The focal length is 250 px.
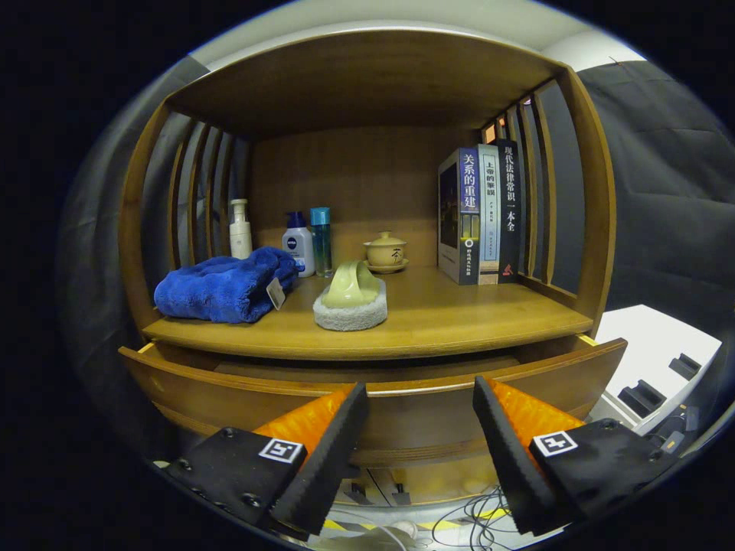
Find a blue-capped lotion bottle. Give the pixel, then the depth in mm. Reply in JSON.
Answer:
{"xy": [298, 244], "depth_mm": 463}

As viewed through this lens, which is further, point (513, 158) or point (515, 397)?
point (513, 158)

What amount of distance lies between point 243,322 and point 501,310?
0.291 metres

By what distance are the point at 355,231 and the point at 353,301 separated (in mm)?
326

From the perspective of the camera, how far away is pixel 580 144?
0.523 ft

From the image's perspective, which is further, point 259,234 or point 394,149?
point 259,234

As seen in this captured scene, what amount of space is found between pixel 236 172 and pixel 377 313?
47.8cm

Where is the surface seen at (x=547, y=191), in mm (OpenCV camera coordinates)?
(227, -132, 248)

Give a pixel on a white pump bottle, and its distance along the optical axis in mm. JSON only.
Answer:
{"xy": [241, 229], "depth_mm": 453}

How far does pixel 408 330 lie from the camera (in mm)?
221

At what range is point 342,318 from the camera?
0.229 m

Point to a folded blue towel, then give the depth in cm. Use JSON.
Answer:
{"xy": [227, 287], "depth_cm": 23.9}

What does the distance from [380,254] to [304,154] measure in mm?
326

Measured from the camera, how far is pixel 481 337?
19.2 centimetres

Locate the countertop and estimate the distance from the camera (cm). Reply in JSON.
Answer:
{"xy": [455, 321], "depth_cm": 23.3}

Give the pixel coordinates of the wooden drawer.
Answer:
(210, 394)

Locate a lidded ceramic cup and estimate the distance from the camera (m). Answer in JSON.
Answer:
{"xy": [387, 251], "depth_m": 0.451}

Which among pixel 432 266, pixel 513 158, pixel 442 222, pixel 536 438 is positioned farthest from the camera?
pixel 432 266

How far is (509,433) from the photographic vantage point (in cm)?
6.6

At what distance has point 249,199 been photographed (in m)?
0.525

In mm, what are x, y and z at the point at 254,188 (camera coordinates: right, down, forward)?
(-279, -234, 523)

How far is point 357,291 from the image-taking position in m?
0.245

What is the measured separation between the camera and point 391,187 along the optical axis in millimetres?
506
